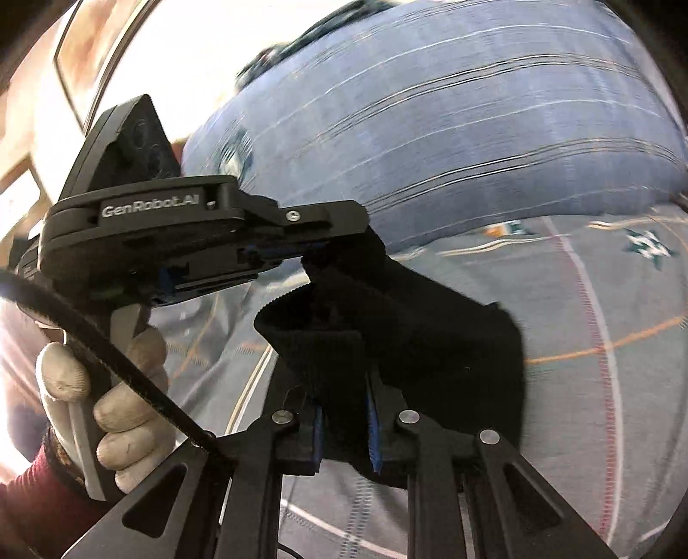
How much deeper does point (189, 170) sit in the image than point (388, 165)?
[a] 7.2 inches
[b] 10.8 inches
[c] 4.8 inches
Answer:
[a]
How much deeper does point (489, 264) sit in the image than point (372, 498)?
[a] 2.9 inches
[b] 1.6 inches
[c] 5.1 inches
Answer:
[c]
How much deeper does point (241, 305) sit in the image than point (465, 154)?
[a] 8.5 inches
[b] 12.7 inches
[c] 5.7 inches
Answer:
[a]
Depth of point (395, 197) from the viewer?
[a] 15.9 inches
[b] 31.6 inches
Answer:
[a]
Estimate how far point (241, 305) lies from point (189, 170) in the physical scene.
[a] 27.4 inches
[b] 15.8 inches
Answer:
[b]
